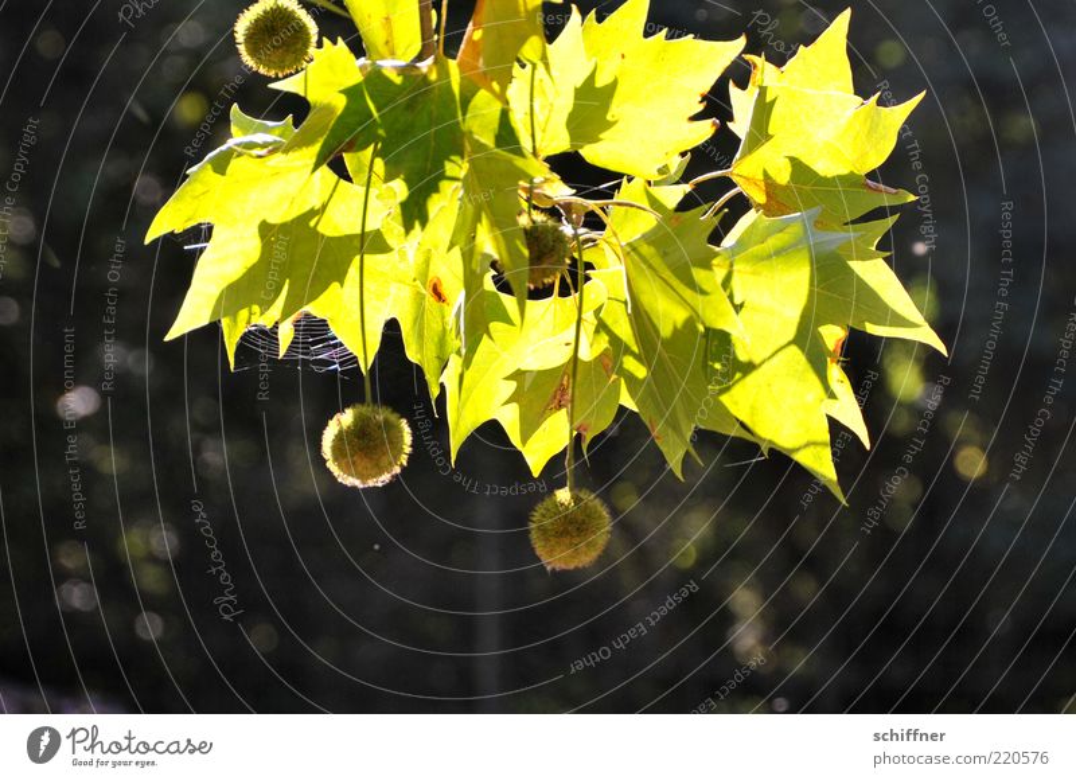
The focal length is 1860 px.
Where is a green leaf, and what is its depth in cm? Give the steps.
Position in the image: (782, 339)
Edges: (774, 221), (795, 460)
Apparent span = sqrt((795 - 774)**2 + (460 - 221)**2) = 240 px
True span ~ 8.4 cm
Depth = focal length * true span / apparent span = 1860 * 8.4 / 240 = 65.1 cm
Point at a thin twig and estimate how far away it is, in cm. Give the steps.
Position in the image: (574, 362)
Edges: (569, 491), (577, 225)
Apparent span = sqrt((577 - 569)**2 + (491 - 225)**2) = 266 px
True span ~ 8.4 cm
Depth = focal length * true span / apparent span = 1860 * 8.4 / 266 = 58.7 cm
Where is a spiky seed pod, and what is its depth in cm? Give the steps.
Position in the image: (366, 445)
Edges: (324, 456), (410, 433)
Apparent span = sqrt((410 - 324)**2 + (456 - 433)**2) = 89 px
True span ~ 2.9 cm
Depth = focal length * true span / apparent span = 1860 * 2.9 / 89 = 60.6 cm
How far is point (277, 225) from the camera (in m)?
0.621
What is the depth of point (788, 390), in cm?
65.7
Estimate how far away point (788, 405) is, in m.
0.658
